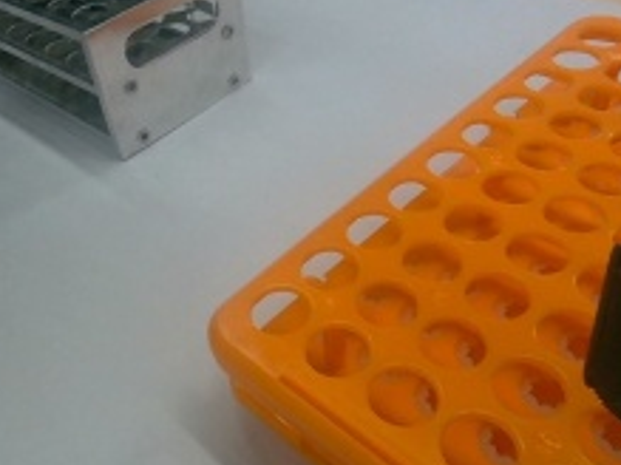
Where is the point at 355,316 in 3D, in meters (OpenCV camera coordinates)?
(0.013, 0.025, 0.183)

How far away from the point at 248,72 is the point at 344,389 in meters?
0.263

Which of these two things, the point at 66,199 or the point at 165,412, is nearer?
the point at 165,412

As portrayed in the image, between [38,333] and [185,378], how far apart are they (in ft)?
0.234

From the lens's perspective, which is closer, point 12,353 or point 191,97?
point 12,353

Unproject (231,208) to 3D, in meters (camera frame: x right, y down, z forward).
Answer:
(-0.039, -0.012, 0.299)

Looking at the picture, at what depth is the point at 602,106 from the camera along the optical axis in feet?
0.857

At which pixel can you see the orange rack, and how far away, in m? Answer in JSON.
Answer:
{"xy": [520, 316], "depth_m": 0.182}

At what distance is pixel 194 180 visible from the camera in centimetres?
31.7

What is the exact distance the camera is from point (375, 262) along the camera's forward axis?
19.8cm

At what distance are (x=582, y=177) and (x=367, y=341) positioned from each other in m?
0.103

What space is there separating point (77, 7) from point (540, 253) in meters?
0.248

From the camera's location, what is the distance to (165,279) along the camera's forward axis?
0.266 metres

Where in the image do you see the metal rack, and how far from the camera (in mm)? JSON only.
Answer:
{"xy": [94, 1], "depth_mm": 309}

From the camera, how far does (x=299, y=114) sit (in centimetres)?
35.4

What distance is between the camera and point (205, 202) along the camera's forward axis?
0.993ft

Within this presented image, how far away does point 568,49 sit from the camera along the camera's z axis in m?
0.286

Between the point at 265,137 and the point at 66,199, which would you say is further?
the point at 265,137

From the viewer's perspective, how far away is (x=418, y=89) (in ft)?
1.195
